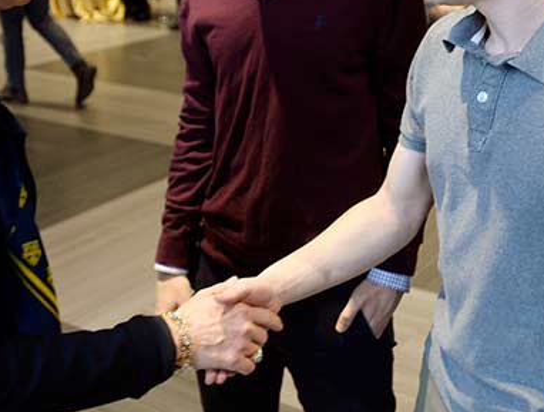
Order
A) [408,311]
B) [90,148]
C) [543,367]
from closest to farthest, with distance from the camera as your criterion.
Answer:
[543,367] < [408,311] < [90,148]

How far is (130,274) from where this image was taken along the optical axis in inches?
143

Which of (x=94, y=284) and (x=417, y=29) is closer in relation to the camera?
(x=417, y=29)

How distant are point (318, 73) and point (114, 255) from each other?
240 cm

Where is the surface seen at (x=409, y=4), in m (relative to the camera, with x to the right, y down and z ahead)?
(0.23, -0.33, 1.56)

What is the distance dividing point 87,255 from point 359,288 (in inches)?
93.9

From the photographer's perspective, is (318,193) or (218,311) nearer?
(218,311)

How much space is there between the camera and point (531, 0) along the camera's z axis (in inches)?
44.5

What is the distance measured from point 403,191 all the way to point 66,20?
8.39m

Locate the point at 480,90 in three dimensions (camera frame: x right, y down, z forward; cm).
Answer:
(25, -14, 116)

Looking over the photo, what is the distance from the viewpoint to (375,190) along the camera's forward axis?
1.64 m

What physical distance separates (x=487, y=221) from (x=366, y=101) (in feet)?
1.52

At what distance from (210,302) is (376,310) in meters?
0.36

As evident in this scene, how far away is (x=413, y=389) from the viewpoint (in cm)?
290

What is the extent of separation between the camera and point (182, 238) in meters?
1.71

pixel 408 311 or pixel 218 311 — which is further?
pixel 408 311

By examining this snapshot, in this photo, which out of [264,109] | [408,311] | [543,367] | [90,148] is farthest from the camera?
[90,148]

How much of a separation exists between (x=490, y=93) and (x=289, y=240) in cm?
56

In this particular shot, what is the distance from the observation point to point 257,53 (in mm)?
1567

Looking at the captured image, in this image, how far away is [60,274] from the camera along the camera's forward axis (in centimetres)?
362

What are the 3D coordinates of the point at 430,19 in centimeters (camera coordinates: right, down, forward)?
(131, -154, 780)

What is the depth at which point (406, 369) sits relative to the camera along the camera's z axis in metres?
3.00

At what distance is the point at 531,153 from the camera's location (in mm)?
1106
